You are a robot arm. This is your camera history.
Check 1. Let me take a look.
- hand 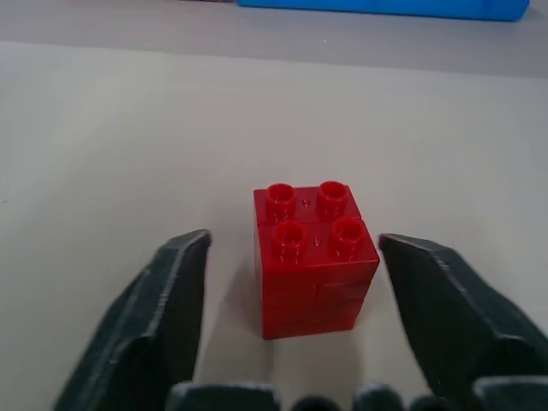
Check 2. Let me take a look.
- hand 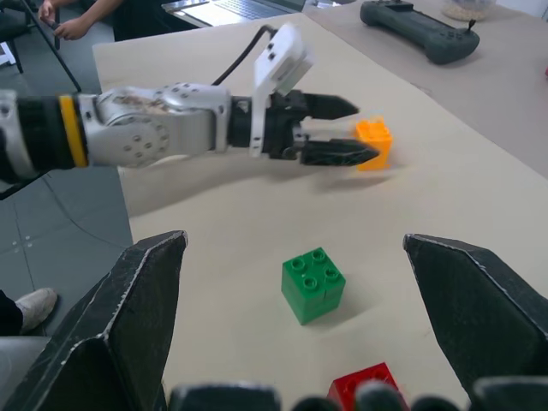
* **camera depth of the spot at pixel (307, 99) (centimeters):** 34.1
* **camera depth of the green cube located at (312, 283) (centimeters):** 21.6
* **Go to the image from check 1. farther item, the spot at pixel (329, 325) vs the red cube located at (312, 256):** spot at pixel (329, 325)
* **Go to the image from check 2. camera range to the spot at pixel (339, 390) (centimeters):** 17.8
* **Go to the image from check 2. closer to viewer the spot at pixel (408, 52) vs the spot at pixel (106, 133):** spot at pixel (106, 133)
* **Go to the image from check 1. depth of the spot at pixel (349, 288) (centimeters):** 9.4
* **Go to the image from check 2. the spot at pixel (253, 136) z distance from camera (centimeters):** 30.5
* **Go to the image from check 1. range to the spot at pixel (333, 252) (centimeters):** 8.8
